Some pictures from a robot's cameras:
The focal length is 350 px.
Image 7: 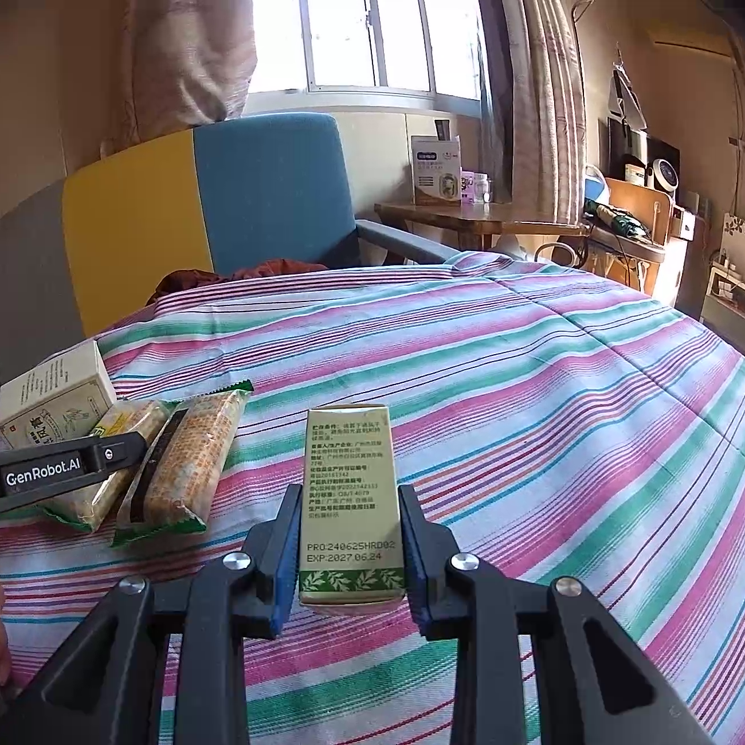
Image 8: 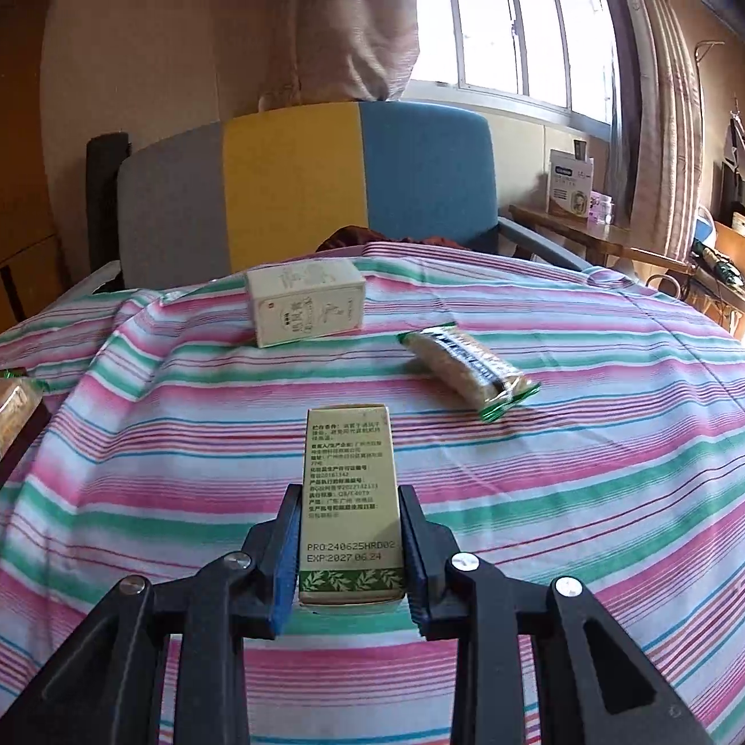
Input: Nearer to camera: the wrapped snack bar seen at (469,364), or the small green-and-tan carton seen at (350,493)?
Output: the small green-and-tan carton
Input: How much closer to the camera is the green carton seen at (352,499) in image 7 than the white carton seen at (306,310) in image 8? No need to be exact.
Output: 176 mm
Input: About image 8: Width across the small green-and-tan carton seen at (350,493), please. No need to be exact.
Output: about 29 mm
